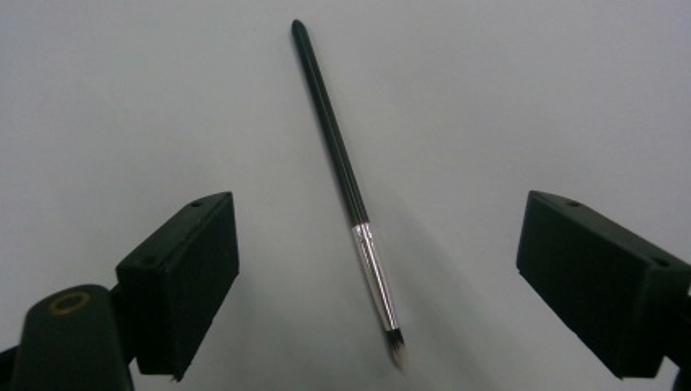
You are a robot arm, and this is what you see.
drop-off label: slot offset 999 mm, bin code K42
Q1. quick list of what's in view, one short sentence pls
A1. There's one thin brush and two black gripper jaws.

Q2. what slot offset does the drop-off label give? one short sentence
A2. The slot offset on the label is 999 mm.

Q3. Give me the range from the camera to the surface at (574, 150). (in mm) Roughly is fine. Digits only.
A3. 155

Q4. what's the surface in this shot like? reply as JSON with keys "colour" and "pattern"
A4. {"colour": "light grey", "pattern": "plain"}

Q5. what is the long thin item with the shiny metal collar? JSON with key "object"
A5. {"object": "brush"}

